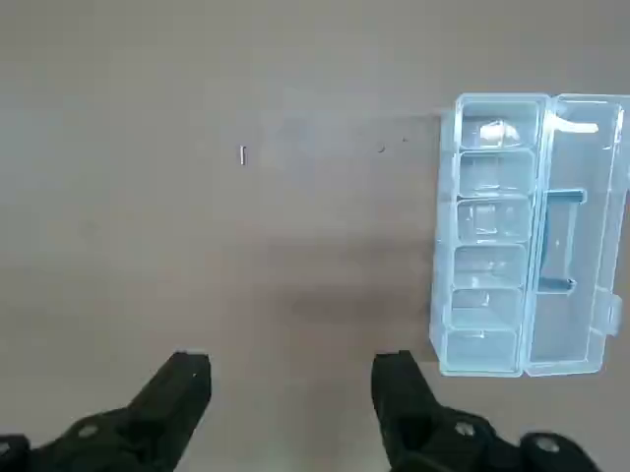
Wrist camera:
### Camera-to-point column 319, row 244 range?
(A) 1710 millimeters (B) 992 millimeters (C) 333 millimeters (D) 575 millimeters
(D) 575 millimeters

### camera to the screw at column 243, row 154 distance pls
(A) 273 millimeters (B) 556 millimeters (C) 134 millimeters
(B) 556 millimeters

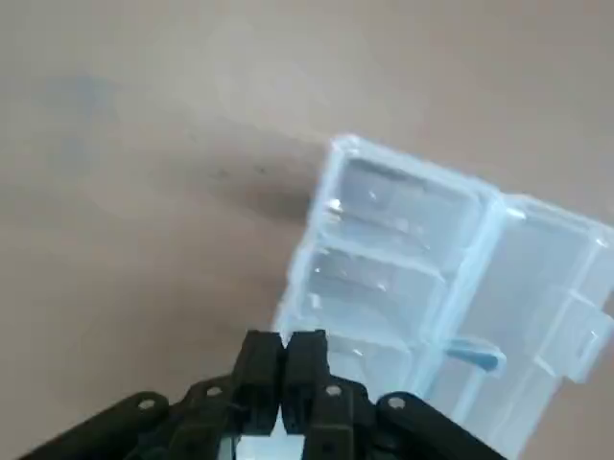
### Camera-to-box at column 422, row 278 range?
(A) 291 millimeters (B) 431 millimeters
(A) 291 millimeters

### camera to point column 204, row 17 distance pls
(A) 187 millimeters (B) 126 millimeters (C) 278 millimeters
(C) 278 millimeters

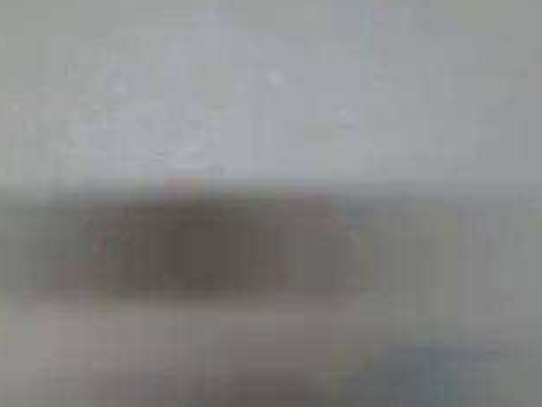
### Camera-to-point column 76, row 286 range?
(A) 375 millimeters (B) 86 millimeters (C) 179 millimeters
(C) 179 millimeters

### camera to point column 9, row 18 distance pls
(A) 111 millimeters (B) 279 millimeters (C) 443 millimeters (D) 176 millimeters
(D) 176 millimeters

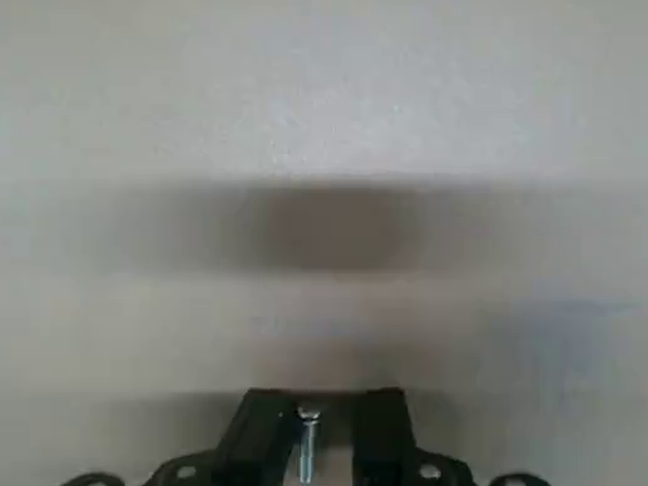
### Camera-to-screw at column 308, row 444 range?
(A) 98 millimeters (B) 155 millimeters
(B) 155 millimeters

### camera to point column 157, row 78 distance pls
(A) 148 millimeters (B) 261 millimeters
(A) 148 millimeters

